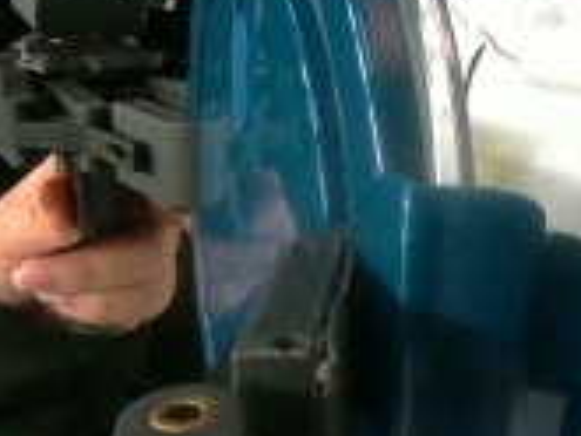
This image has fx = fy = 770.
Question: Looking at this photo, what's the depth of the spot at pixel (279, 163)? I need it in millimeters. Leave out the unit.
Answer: 166

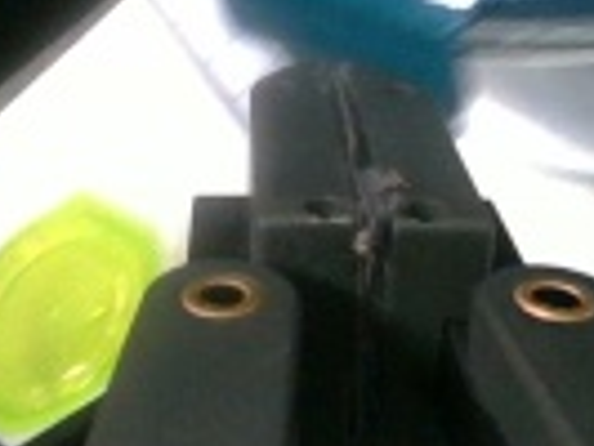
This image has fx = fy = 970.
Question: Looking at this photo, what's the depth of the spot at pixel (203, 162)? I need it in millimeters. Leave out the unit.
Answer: 509

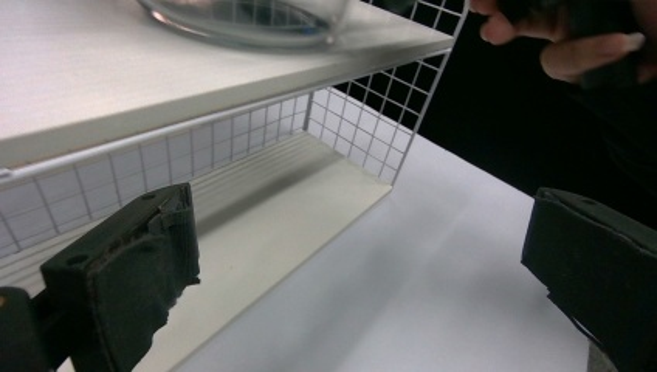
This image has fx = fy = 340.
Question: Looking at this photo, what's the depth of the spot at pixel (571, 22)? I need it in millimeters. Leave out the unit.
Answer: 178

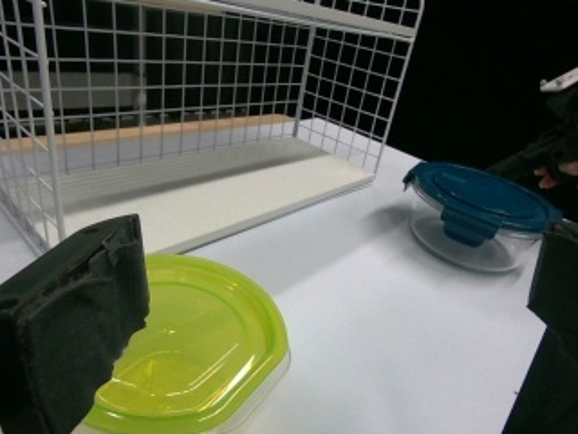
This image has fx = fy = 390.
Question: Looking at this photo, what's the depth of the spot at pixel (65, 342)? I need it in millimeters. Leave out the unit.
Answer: 63

